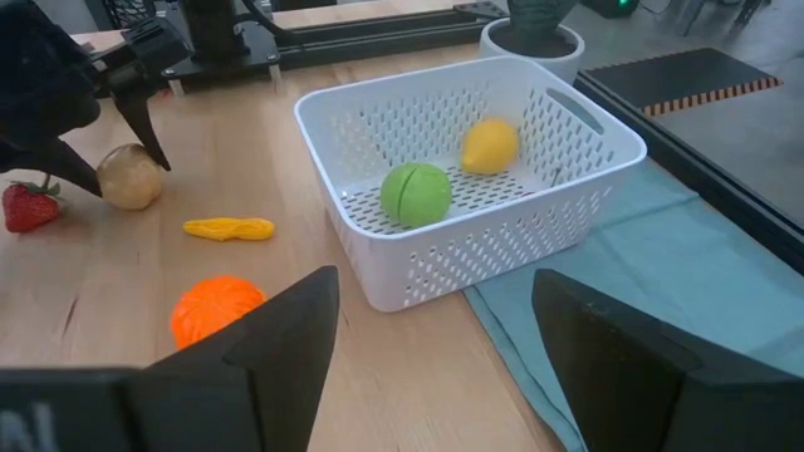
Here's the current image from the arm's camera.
**Question:** If you're looking at the orange fruit at pixel (221, 299) in the image and want to look at the lemon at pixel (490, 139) next, which way do you shift your gaze, left or right?
**Answer:** Right.

**Question:** If the items were listed from top to bottom as they appear in the image, would the lemon come after the orange fruit at pixel (221, 299)?
**Answer:** No.

**Question:** Does nudging the green ball on its left side, as the camera sees it, move it closer or farther, relative to the orange fruit at pixel (221, 299)?
**Answer:** Farther.

